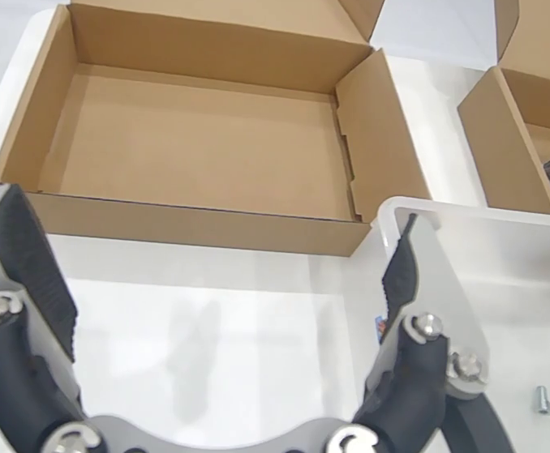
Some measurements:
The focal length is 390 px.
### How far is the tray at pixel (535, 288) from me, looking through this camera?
roughly 404 millimetres

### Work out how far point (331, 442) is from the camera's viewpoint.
roughly 66 millimetres

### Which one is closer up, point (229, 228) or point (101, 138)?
point (229, 228)

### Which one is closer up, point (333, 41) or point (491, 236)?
point (491, 236)

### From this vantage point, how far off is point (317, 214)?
roughly 375 millimetres

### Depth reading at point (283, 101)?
roughly 431 millimetres

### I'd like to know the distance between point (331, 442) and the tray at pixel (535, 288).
roughly 411 millimetres

